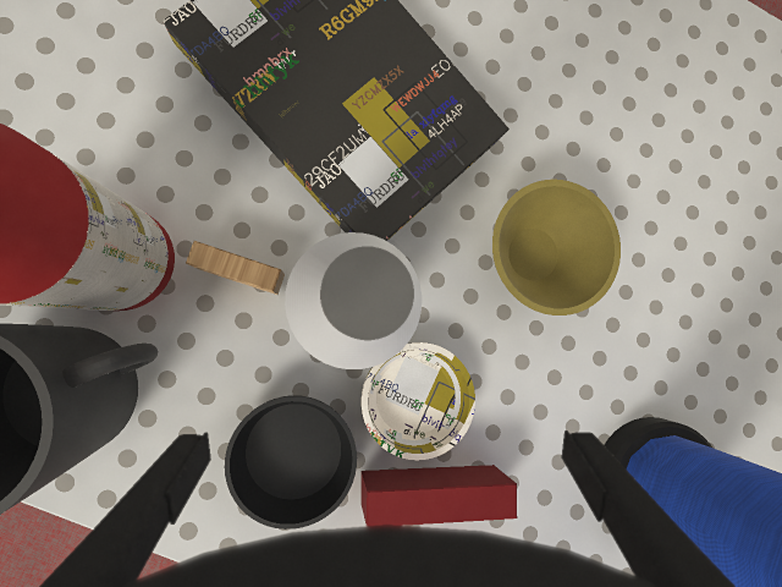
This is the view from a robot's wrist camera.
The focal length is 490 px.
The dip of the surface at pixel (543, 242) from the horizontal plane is 0°.
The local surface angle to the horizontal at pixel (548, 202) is 60°.
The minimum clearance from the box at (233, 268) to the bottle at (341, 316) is 1.3cm.
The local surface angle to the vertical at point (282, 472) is 90°.
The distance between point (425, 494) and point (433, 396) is 6.6cm.
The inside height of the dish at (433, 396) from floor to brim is 1.8cm.
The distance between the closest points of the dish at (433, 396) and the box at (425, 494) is 1.1cm.
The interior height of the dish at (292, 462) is 2.5cm.
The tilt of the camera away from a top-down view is 9°.
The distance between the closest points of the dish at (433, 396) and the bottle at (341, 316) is 1.1cm.
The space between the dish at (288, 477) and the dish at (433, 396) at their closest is 1.0cm.
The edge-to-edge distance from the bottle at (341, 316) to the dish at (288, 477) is 3.0cm.
